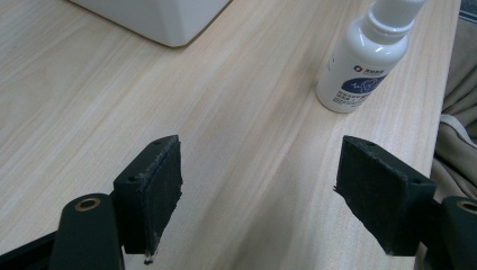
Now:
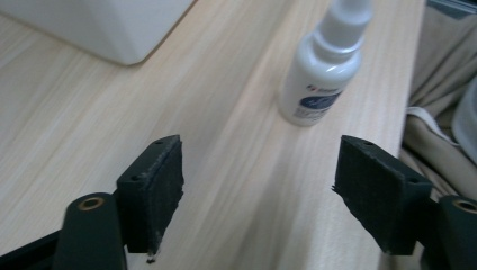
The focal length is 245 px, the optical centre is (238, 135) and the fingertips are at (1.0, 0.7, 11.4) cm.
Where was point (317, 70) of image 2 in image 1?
[367, 50]
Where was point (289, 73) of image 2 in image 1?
[333, 57]
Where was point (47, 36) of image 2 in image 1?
[99, 18]
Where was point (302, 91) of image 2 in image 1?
[346, 73]
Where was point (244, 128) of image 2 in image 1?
[283, 112]
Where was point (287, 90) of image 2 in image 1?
[329, 74]
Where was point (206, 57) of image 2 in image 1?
[246, 45]
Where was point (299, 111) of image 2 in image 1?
[340, 96]
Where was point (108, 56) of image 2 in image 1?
[155, 38]
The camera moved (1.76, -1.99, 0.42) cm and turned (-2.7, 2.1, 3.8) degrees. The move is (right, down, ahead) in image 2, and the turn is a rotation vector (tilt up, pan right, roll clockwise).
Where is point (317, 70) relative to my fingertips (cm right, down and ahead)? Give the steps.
Same point in image 1: (367, 50)
Lens distortion: small
Without the rotation = (367, 50) rotated by (2.7, -2.1, -3.8) degrees = (352, 30)
Disparity in y = 30 − 70 = -40 px
Pixels from centre = 30 − 135 = -105 px
Depth = (focal length × move down − pixels from centre × move ahead) ÷ disparity = (245 × (-1.99) − (-105) × 0.42) ÷ (-40) = (-487.55 − (-44.1)) ÷ (-40) = -443.45 ÷ (-40) = 11.1 cm
Right of the camera = (x − centre x) × depth ÷ focal length = (317 − 238) × 11.1 ÷ 245 = 3.6 cm
Down from the camera = (y − centre y) × depth ÷ focal length = (70 − 135) × 11.1 ÷ 245 = -2.9 cm
From the fingertips = (right, down, depth) − fingertips = (3.6, -2.9, 11.1) − (1.0, 0.7, 11.4) = (2.6, -3.6, -0.3) cm
Would the fingertips close on that exact spot? no
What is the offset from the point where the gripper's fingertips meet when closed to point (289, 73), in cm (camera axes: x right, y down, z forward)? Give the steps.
Same point in image 1: (333, 57)
Lens distortion: small
Without the rotation = (333, 57) rotated by (2.7, -2.1, -3.8) degrees = (319, 39)
Disparity in y = 39 − 73 = -34 px
Pixels from centre = 39 − 135 = -96 px
Depth = (focal length × move down − pixels from centre × move ahead) ÷ disparity = (245 × (-1.99) − (-96) × 0.42) ÷ (-34) = (-487.55 − (-40.32)) ÷ (-34) = -447.23 ÷ (-34) = 13.2 cm
Right of the camera = (x − centre x) × depth ÷ focal length = (289 − 238) × 13.2 ÷ 245 = 2.7 cm
Down from the camera = (y − centre y) × depth ÷ focal length = (73 − 135) × 13.2 ÷ 245 = -3.3 cm
From the fingertips = (right, down, depth) − fingertips = (2.7, -3.3, 13.2) − (1.0, 0.7, 11.4) = (1.7, -4.0, 1.8) cm
Would the fingertips close on that exact spot? no
